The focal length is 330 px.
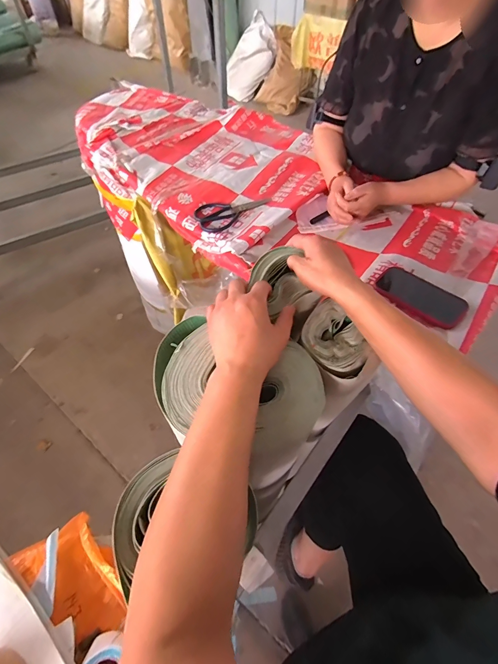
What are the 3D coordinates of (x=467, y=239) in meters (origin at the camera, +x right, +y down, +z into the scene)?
(0.489, -0.206, 0.743)

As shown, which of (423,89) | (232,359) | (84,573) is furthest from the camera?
(423,89)

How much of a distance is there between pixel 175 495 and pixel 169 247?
800mm

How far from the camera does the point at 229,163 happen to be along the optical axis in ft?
3.075

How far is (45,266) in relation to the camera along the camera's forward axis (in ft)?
6.687

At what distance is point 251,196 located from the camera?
0.856 meters

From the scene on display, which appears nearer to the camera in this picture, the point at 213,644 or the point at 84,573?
the point at 213,644

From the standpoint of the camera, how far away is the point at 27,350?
1716mm

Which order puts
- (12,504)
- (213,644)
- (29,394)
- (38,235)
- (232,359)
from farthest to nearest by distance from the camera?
(38,235), (29,394), (12,504), (232,359), (213,644)

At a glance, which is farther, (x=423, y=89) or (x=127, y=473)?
(x=127, y=473)

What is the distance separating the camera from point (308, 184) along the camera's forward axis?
89.0 cm

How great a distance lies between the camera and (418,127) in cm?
76.7

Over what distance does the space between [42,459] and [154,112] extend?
4.741ft

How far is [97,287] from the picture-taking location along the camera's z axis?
196.7 cm

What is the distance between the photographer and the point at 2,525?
130.9cm

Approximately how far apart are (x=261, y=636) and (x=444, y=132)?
5.318 ft

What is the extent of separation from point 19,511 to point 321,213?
5.226ft

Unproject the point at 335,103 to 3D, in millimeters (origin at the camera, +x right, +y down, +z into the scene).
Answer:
(228, -604, 880)

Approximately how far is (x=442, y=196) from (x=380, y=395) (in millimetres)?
571

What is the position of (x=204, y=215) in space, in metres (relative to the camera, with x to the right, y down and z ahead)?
(-0.108, -0.285, 0.816)

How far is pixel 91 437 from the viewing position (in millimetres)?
1481

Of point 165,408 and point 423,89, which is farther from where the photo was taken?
point 423,89

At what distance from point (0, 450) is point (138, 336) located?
807 mm
